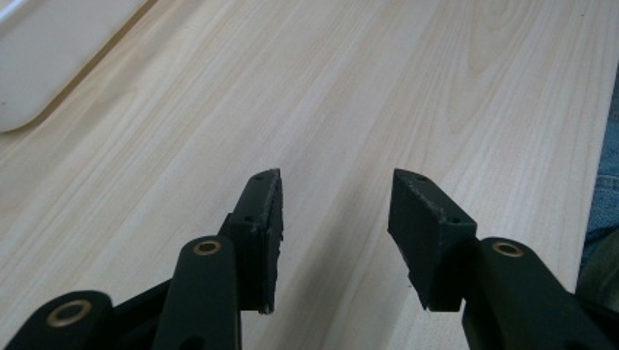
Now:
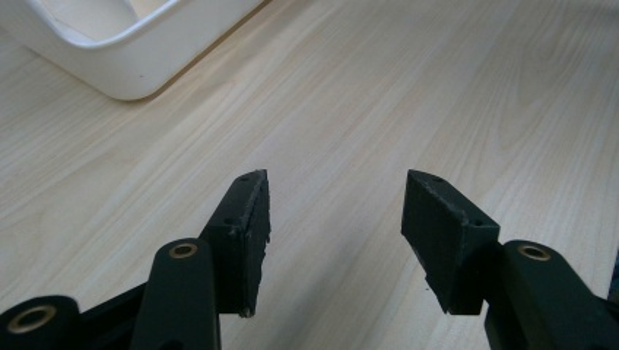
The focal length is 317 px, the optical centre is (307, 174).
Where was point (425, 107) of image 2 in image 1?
[361, 92]
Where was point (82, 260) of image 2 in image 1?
out of view
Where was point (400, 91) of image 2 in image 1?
[332, 75]
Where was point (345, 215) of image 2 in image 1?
hidden
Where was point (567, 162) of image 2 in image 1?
[526, 140]
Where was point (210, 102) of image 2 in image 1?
[108, 120]
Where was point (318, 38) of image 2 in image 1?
[234, 21]
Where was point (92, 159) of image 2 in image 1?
out of view
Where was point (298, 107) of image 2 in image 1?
[212, 112]
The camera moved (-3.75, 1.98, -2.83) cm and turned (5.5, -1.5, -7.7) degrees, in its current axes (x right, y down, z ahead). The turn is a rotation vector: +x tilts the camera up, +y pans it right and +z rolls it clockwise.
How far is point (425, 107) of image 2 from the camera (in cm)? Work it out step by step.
Same point in image 1: (361, 92)
Lens distortion: small
Corrected for the turn = (361, 92) rotated by (-5.5, 1.5, 7.7) degrees = (377, 132)
Shift in x = 377 - 425 = -48 px
Pixels from centre = 377 - 307 = 70 px
Depth = (focal length * move right - pixels from centre * move ahead) / shift = (317 * (-3.75) - 70 * (-2.83)) / (-48) = (-1188.75 - (-198.1)) / (-48) = -990.65 / (-48) = 20.6 cm
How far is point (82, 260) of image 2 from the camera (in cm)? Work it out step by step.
Same point in image 1: out of view, so can't triangulate
Depth by eye ≈ 15.4 cm
